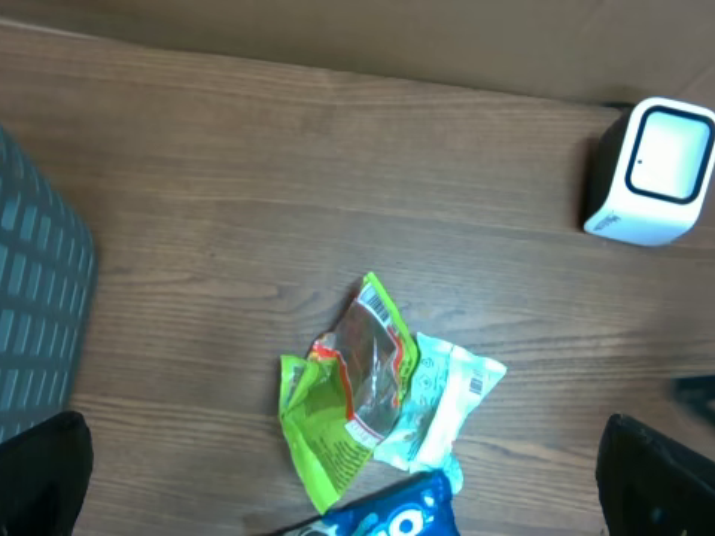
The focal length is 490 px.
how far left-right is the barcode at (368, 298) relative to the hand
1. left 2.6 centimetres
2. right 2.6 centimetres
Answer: 2
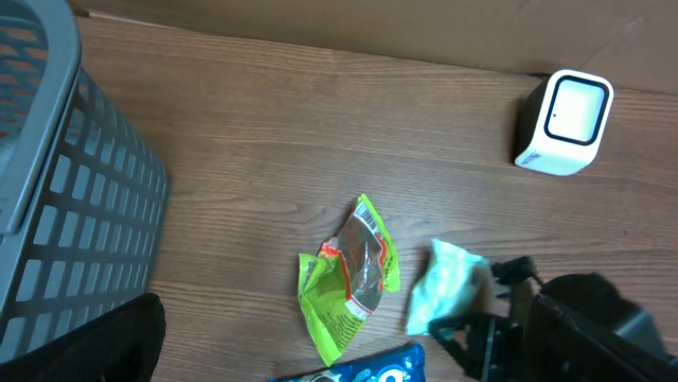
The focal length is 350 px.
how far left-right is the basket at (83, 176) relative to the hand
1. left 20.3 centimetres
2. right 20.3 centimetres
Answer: 1
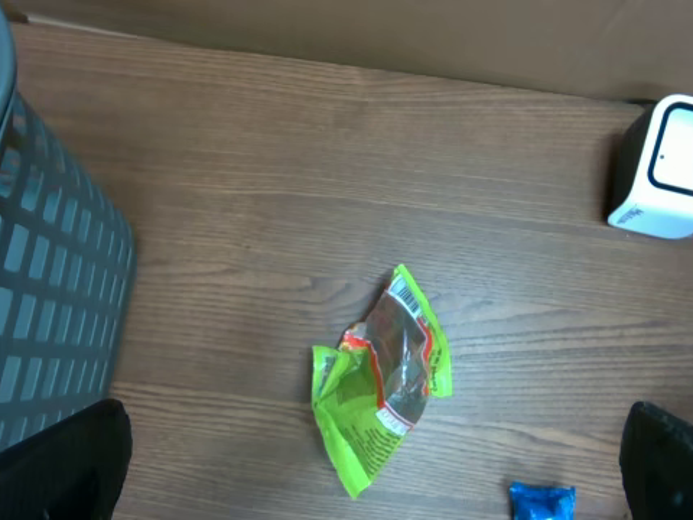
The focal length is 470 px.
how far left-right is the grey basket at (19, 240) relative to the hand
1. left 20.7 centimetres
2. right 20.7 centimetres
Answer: 1
